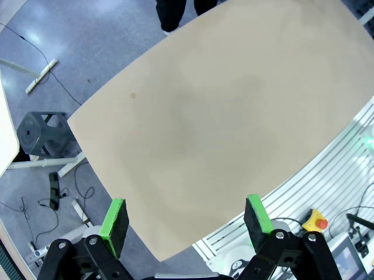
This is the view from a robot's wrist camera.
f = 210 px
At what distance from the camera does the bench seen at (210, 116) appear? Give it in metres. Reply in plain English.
Its depth is about 0.63 m.

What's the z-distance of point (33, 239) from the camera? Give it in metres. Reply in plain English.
I'd say 1.75 m.

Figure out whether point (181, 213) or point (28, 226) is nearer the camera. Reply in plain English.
Point (181, 213) sits closer.

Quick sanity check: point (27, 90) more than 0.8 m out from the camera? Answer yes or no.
Yes

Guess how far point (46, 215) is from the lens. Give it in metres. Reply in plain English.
1.71 m, roughly.

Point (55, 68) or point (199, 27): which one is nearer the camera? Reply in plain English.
Point (199, 27) is nearer the lens.

